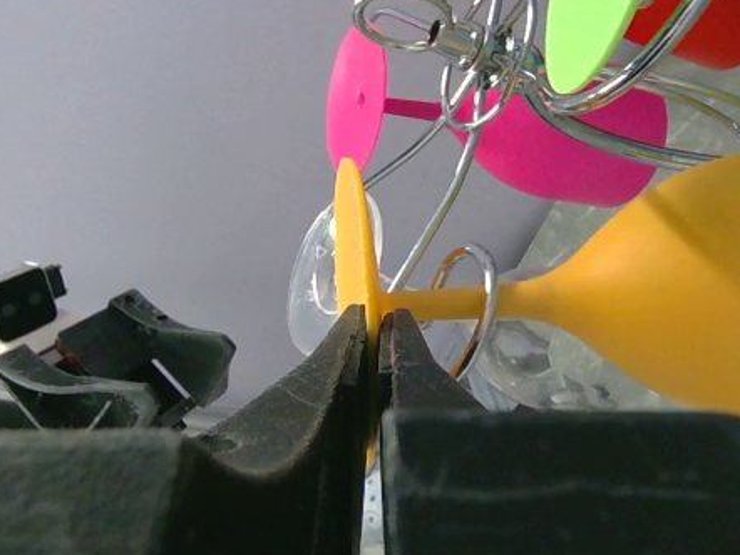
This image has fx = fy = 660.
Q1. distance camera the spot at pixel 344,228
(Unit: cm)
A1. 17.0 cm

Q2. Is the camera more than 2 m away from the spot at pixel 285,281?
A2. no

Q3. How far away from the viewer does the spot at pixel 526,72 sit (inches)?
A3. 8.6 in

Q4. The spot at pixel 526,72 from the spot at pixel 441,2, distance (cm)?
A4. 3.9 cm

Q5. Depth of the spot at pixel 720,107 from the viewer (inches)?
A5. 8.4 in

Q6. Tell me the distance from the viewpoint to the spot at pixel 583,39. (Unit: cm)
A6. 12.4 cm

